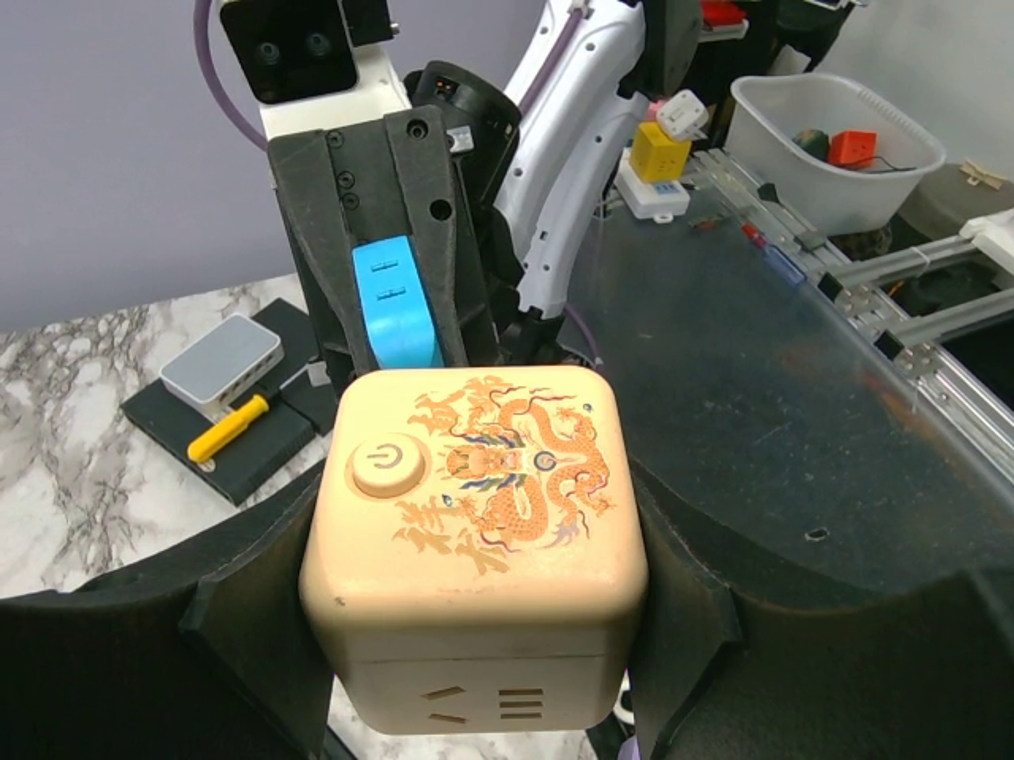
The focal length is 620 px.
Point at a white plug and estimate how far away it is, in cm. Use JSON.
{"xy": [682, 117], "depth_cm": 84.0}
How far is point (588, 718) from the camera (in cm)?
12.5
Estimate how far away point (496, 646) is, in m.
0.102
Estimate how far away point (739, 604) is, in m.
0.064
